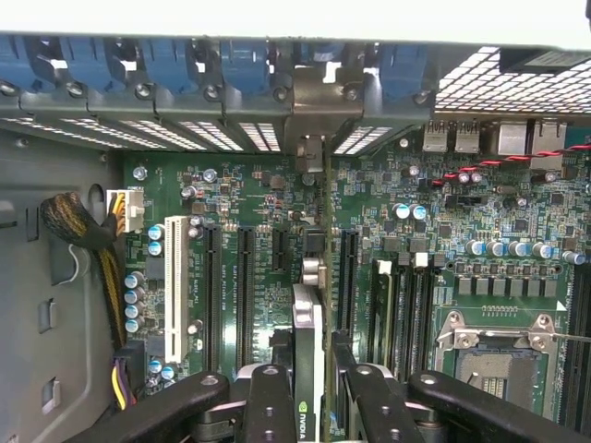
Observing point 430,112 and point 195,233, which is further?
point 195,233

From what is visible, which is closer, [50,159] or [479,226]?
[50,159]

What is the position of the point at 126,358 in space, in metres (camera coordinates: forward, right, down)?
(0.207, -0.097, 0.076)

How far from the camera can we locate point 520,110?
17.2 centimetres

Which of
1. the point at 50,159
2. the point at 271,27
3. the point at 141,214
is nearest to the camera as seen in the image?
the point at 271,27

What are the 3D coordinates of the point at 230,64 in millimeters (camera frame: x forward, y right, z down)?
(94, -17, -42)

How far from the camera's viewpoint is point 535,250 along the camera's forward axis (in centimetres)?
21.7

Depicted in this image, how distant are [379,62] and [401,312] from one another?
0.165 m

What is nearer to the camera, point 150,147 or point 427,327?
point 150,147

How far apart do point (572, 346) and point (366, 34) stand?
9.93 inches

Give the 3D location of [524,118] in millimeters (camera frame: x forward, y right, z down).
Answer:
(182, 117, -55)

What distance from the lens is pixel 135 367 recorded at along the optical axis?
0.213 m

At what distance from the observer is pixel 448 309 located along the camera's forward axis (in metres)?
0.223

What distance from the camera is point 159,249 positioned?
21.4 centimetres

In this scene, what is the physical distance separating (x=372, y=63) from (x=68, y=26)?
75mm

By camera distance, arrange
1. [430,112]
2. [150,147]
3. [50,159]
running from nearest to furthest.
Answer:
[430,112] < [50,159] < [150,147]

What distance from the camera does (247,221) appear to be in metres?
0.219

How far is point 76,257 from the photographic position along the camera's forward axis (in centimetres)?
17.5

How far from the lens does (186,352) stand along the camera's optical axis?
22.2cm

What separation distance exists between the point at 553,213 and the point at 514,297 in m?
0.056

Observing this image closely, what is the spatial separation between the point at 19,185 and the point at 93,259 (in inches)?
2.49

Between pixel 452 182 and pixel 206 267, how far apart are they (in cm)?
15.6

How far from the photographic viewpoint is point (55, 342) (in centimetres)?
17.2
